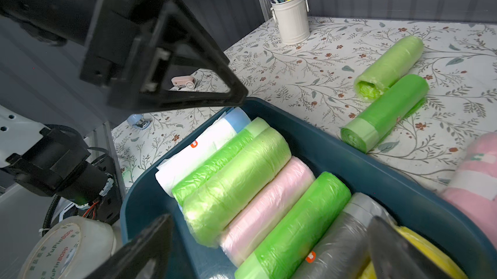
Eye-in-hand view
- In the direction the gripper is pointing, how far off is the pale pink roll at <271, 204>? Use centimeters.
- 9.6 cm more.
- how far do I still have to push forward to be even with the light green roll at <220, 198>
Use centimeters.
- Around 8.5 cm to go.
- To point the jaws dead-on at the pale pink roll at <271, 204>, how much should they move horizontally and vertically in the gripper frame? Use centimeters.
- In gripper coordinates, pointing the fingers straight at the pale pink roll at <271, 204> calls for a shift of 0.1 cm left and 9.7 cm down.
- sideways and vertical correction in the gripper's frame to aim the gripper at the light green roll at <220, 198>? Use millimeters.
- To line the gripper up with the light green roll at <220, 198> in its own frame, it should move 54 mm left and 75 mm down.
